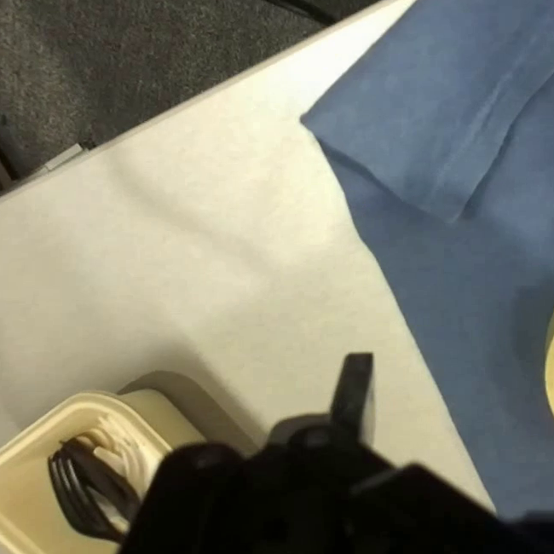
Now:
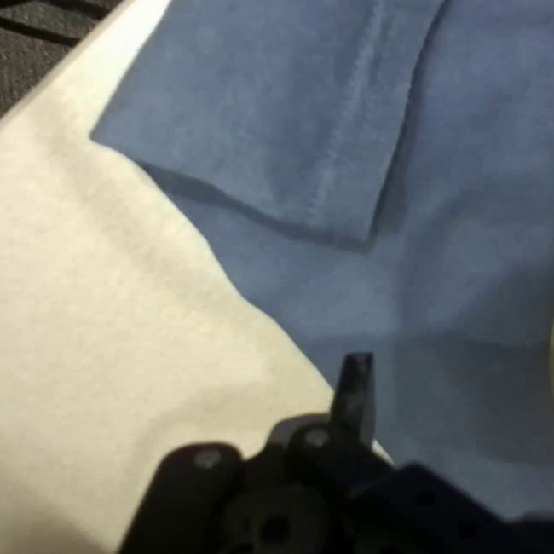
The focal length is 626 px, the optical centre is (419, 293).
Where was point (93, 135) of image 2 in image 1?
[301, 120]
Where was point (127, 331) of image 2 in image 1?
[271, 237]
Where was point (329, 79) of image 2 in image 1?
[458, 124]
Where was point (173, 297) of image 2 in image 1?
[309, 223]
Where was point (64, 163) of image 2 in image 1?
[264, 119]
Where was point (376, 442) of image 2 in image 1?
[416, 352]
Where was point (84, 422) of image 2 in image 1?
[223, 289]
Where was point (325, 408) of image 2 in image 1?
[388, 321]
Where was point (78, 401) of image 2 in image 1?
[224, 275]
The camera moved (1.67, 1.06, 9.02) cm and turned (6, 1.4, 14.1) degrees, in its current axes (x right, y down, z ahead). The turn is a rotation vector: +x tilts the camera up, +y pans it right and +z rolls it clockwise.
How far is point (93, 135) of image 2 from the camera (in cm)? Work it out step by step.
Same point in image 1: (301, 120)
Lens distortion: small
Corrected for the turn = (301, 120) rotated by (-6, -1.4, -14.1) degrees = (258, 222)
Disparity in x = 258 - 93 = 165 px
Pixels from centre = 258 - 419 = -161 px
Depth = (focal length × move right - pixels from centre × move ahead) / disparity = (626 × 1.67 - (-161) × 9.02) / 165 = (1045.42 - (-1452.22)) / 165 = 2497.64 / 165 = 15.1 cm
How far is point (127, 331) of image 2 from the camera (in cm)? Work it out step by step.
Same point in image 1: (271, 237)
Lens distortion: small
Corrected for the turn = (271, 237) rotated by (-6, -1.4, -14.1) degrees = (254, 342)
Disparity in x = 254 - 127 = 127 px
Pixels from centre = 254 - 419 = -165 px
Depth = (focal length × move right - pixels from centre × move ahead) / disparity = (626 × 1.67 - (-165) × 9.02) / 127 = (1045.42 - (-1488.3)) / 127 = 2533.72 / 127 = 20.0 cm
